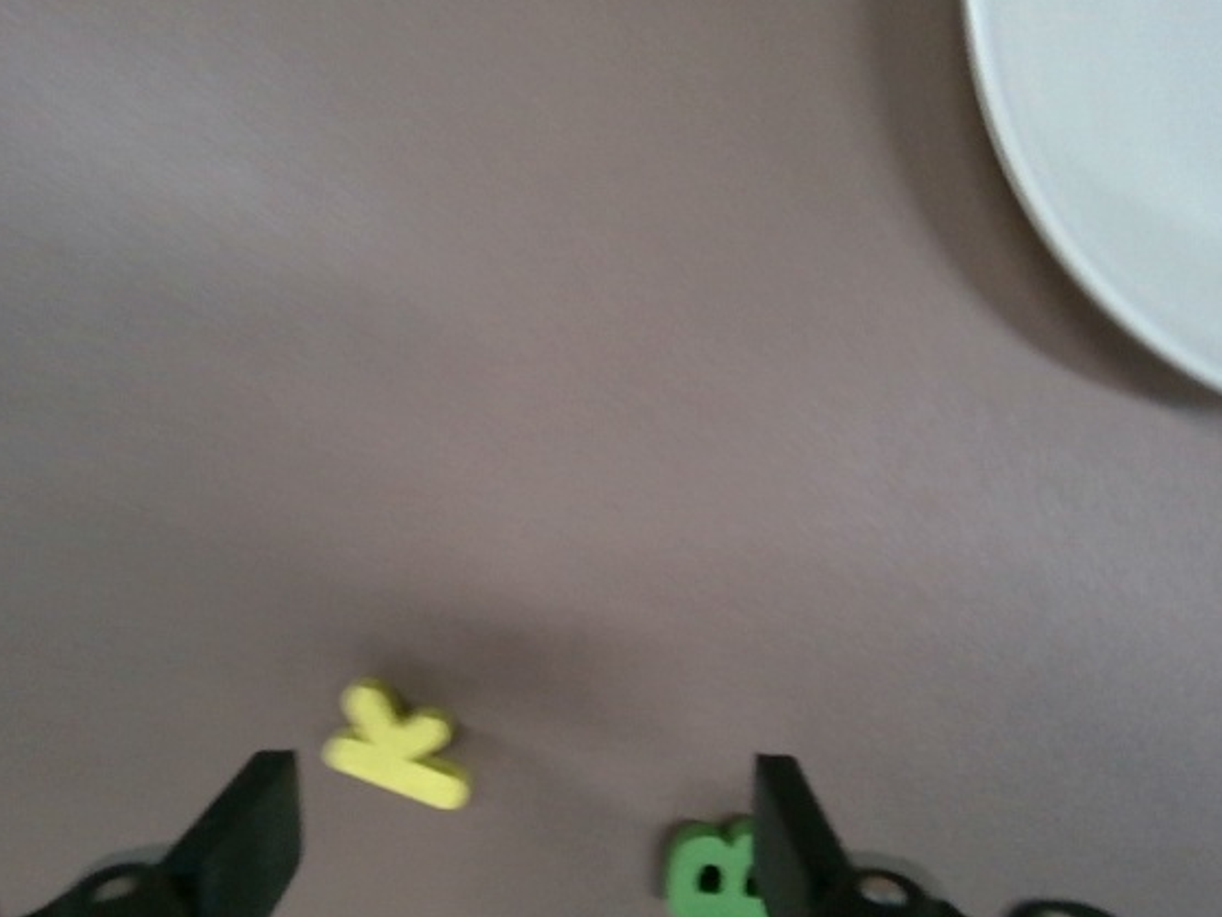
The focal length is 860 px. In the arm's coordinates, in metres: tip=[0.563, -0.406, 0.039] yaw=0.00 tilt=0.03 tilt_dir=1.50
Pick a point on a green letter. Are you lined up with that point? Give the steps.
Green letter: at (711, 874)
Going straight down, the gripper lands at: (536, 727)
Offset right in the image ≈ 0.043 m
Offset up in the image ≈ -0.037 m
Image right, in the arm's axes = (cos(yaw), sin(yaw)) = (cos(0.00), sin(0.00)) = (1.000, 0.000)
Image up, in the arm's axes = (-sin(yaw), cos(yaw)) = (0.000, 1.000)
Move = offset right × image right + offset up × image up = 0.043 × (1.000, 0.000) + (-0.037) × (0.000, 1.000) = (0.043, -0.037) m
Goal = tip + move = (0.563, -0.406) + (0.043, -0.037) = (0.606, -0.443) m
Length of the move = √(0.043² + (-0.037)²) = 0.057 m
Lined up (within 0.02 m)? 0.057 ≥ 0.02, so no
